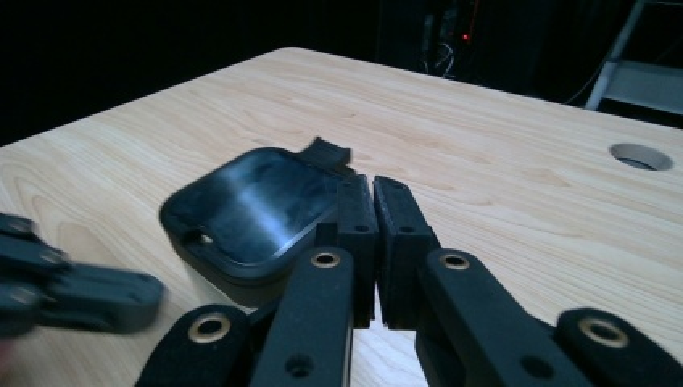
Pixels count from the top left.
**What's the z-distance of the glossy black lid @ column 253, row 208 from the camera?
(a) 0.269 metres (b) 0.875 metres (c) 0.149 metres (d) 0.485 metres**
(c)

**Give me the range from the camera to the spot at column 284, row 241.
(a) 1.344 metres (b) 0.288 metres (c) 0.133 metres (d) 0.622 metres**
(c)

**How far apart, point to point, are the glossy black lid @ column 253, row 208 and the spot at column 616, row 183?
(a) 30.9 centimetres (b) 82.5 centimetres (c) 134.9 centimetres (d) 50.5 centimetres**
(a)

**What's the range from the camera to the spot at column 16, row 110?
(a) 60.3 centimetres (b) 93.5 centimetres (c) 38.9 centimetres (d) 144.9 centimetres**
(a)

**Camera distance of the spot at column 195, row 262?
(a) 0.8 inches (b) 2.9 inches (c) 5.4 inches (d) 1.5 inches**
(c)

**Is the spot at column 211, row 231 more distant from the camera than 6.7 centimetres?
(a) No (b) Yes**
(b)

